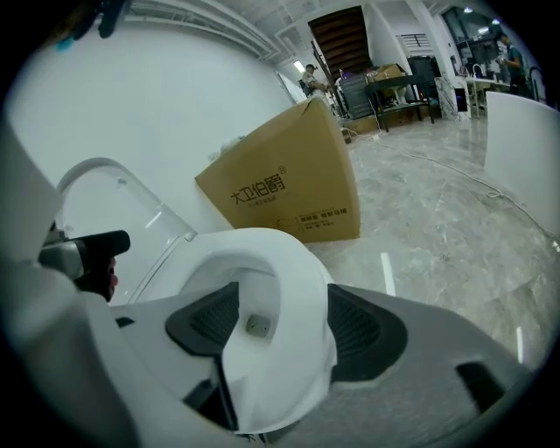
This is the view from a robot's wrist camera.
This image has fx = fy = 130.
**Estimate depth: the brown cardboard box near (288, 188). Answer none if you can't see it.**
56.4 cm

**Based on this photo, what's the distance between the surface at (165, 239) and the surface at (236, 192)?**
40.7 cm

